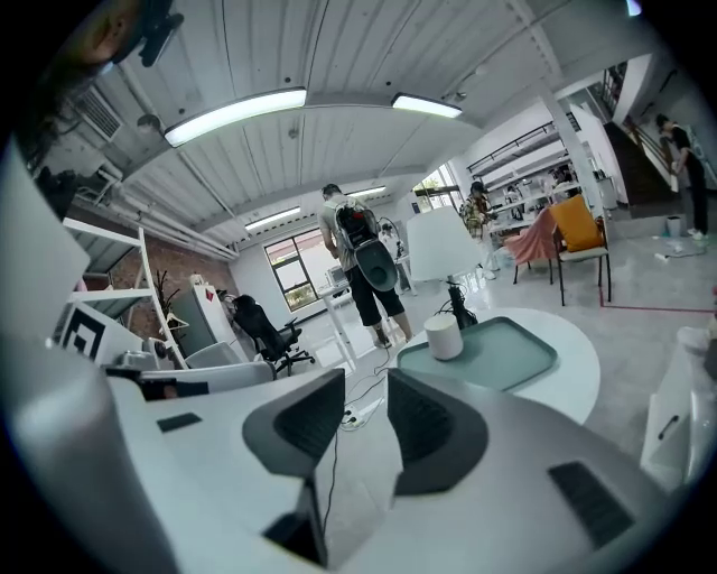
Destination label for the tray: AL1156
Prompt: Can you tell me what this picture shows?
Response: A wide fisheye view past a gripper's jaws shows a round white table with a tray and lamp, with chairs, desks and several people in the room beyond.

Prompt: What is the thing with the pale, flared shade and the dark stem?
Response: It is a table lamp with a white shade.

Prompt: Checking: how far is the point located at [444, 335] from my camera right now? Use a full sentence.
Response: Measured from the camera, the point located at [444, 335] is 0.35 m away.

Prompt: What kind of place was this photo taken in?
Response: It was taken indoors, in a bright, open workspace with white ceiling panels and strip lights.

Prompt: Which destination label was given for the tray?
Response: The destination label given for the tray is AL1156.

